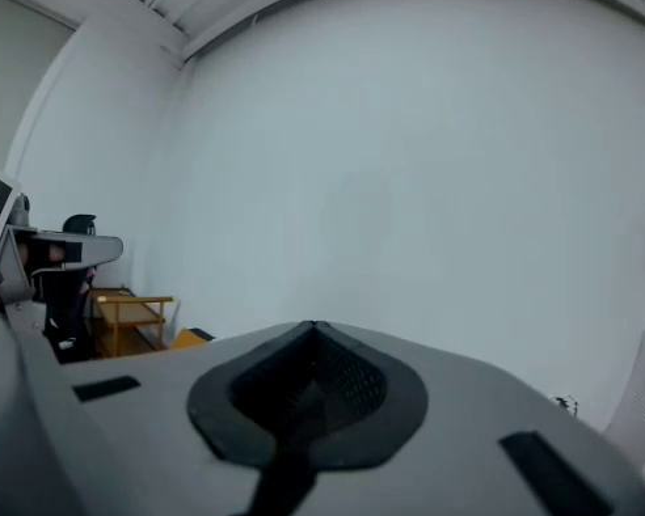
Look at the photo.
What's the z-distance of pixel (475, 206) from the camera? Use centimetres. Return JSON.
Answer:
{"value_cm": 46.3}
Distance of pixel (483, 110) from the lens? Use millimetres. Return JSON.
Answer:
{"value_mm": 422}
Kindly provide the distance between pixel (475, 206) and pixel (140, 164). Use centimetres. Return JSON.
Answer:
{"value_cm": 196.7}
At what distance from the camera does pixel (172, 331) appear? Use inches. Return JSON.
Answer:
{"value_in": 37.6}
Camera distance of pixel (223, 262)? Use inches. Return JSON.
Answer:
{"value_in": 31.3}
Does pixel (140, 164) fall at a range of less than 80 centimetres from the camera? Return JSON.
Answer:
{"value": false}
